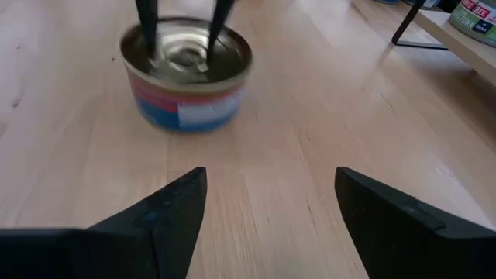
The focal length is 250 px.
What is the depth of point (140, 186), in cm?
14.7
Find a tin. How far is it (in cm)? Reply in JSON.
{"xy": [187, 90], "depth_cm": 14.7}
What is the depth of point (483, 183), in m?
0.202
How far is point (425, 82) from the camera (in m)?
0.290
